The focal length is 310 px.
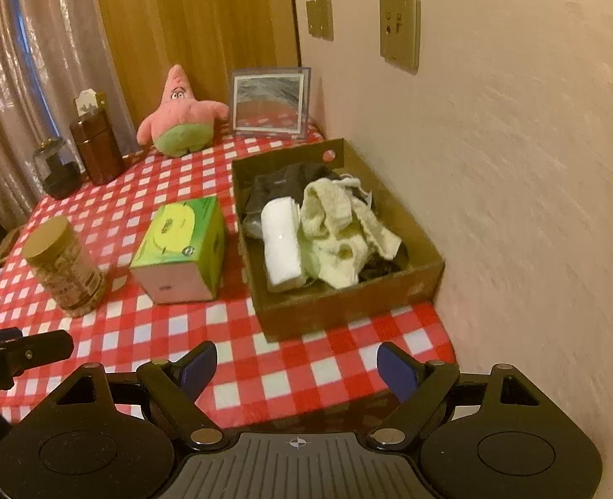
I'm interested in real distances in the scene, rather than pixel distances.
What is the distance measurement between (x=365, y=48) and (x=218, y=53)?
0.52 m

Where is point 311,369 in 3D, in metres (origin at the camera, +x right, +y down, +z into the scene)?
(0.006, 0.128, 0.317)

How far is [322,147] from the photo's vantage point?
0.56 meters

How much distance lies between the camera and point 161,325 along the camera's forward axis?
1.225ft

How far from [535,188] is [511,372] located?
0.496 feet

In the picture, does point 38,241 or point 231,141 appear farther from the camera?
point 231,141

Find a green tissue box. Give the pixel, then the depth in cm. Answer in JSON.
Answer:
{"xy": [182, 246], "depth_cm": 35.3}

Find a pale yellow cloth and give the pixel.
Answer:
[340, 234]

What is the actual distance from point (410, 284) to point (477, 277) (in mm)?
84

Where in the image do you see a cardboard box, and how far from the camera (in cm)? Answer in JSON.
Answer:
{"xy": [352, 307], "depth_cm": 33.4}

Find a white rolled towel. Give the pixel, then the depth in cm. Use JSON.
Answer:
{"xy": [280, 242], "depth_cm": 38.7}

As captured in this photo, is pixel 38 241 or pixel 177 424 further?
pixel 38 241

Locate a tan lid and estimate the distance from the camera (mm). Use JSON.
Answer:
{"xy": [46, 239], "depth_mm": 331}

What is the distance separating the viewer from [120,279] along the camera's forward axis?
1.452ft

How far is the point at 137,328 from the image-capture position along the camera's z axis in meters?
0.37

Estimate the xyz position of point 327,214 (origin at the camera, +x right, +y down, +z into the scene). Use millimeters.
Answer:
(25, -41, 367)

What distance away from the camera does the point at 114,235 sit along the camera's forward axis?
53.4cm

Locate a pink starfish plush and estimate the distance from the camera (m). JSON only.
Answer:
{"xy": [179, 115], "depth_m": 0.657}

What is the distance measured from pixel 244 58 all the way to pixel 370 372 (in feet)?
2.68

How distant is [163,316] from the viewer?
1.262 ft

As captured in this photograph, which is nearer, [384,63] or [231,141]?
[384,63]

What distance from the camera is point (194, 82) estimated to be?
29.07 inches

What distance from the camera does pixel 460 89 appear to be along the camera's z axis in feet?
0.74
